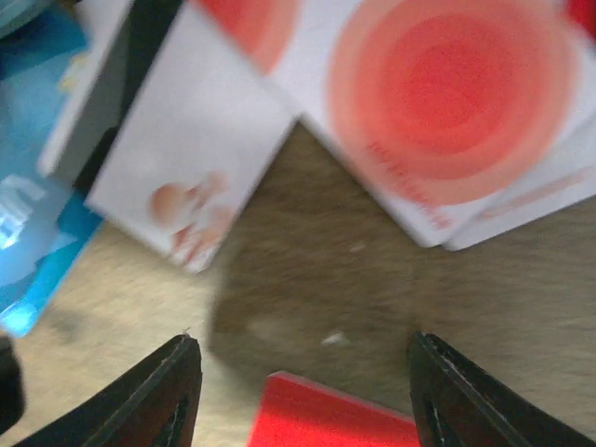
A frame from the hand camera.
Operator: i need the depth for the spot at 255,233
(Unit: millimeters) A rough figure will do.
Robot: 91
Operator: Camera-to-spot at 158,235 range in millimeters? A rough figure will do.
Robot: 93
Operator: The spot at 589,23 is how far from the camera in millimeters? A rough figure will do.
Robot: 74
Operator: How far into the scene is the spot at 300,301, counting from the camera in millimeters? A rough figure will do.
Robot: 93
Operator: How far is the spot at 469,28 from the spot at 352,173 in millimeters? A rough figure will do.
Robot: 38
Operator: What distance is the spot at 493,248 from the camera at in millimeters? A rough figure will do.
Robot: 85
